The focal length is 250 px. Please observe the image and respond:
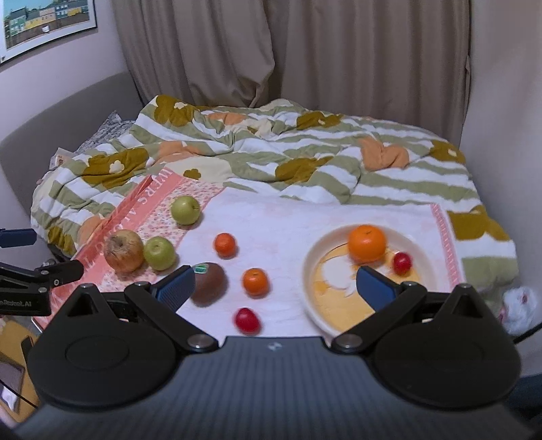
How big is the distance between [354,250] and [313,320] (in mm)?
122

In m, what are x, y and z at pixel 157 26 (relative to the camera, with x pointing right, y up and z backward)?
(-0.757, 1.184, -1.201)

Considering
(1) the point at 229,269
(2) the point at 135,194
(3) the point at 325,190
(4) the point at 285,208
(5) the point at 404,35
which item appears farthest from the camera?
(5) the point at 404,35

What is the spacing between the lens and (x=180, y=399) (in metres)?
0.036

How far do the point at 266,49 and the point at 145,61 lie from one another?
0.903m

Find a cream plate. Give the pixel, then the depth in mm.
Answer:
[318,264], 364 mm

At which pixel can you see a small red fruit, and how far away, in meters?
(402, 262), 0.324 meters

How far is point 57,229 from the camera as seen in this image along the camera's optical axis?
0.782 metres

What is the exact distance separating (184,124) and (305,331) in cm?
109.5

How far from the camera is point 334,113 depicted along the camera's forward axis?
146.7 cm

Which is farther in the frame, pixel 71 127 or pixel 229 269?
pixel 71 127

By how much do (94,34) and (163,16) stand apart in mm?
507

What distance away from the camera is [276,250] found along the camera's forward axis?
1.311 ft

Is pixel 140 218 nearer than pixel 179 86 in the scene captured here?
Yes

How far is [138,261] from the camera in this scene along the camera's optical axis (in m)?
0.364

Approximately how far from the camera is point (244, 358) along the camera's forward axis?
0.050 metres

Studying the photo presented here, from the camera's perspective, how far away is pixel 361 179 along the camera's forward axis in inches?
33.86

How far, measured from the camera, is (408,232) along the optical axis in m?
0.403

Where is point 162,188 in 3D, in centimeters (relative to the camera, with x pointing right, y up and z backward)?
(-26.5, 4.7, -56.0)
